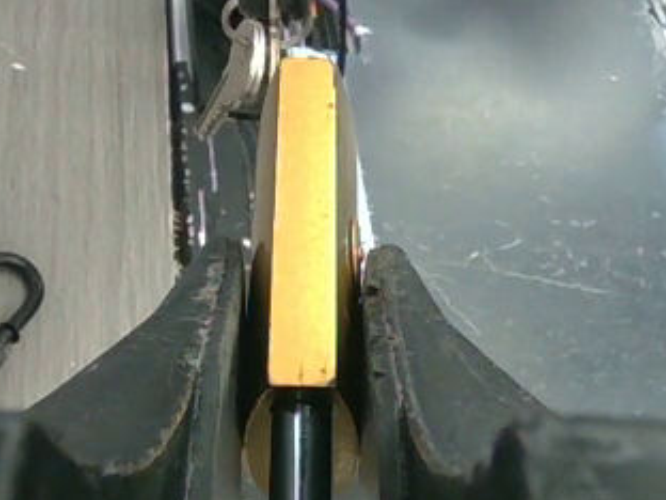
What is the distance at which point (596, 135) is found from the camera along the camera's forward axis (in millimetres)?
773

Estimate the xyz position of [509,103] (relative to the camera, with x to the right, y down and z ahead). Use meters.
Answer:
(0.142, -0.119, 0.744)

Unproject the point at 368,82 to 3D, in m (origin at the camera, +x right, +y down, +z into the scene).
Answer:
(0.026, -0.126, 0.686)

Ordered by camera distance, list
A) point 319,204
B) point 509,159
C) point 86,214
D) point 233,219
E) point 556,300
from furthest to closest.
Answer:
point 509,159 → point 556,300 → point 233,219 → point 86,214 → point 319,204

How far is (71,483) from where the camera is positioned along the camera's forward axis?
0.146 feet

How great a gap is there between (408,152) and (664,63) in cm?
34.8

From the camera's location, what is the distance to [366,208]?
626mm

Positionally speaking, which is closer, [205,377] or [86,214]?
[205,377]

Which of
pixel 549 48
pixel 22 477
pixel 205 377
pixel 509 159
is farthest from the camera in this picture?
pixel 549 48

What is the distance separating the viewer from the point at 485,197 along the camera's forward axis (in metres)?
0.68

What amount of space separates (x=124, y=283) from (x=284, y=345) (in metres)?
0.43

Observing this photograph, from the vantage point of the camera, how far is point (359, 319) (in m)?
0.12

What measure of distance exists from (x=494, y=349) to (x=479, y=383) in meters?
0.54

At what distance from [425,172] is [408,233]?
0.193 ft

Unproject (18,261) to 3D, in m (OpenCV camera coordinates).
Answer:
(-0.170, 0.006, 0.495)

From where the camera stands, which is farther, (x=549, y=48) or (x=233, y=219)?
(x=549, y=48)

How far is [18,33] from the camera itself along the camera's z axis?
569mm

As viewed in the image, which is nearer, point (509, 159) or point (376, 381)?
point (376, 381)

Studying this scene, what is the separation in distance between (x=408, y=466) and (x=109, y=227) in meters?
0.49

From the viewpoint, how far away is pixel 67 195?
53.3cm

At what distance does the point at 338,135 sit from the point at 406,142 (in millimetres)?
548

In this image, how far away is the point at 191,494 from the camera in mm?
79

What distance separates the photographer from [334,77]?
0.438ft
